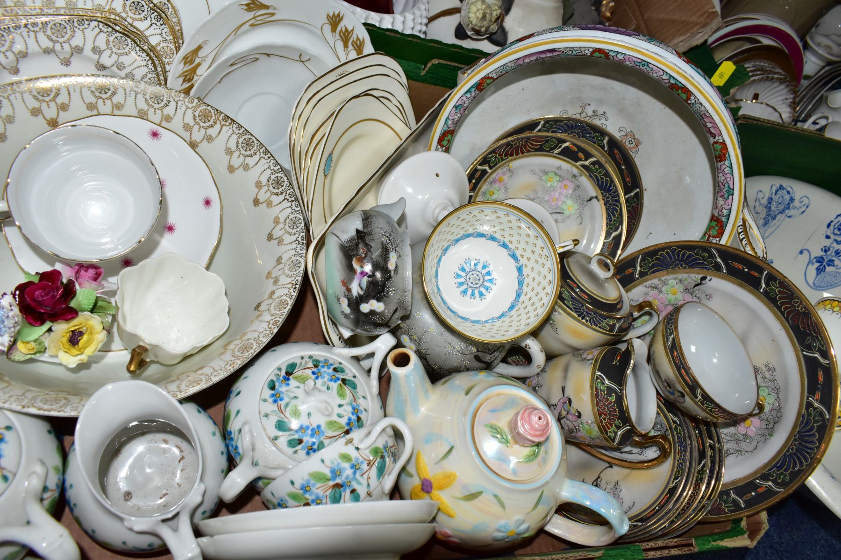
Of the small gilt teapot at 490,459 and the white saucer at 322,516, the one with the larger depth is the small gilt teapot.
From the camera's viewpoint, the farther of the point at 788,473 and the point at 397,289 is the point at 788,473.
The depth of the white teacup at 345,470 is 46 cm.
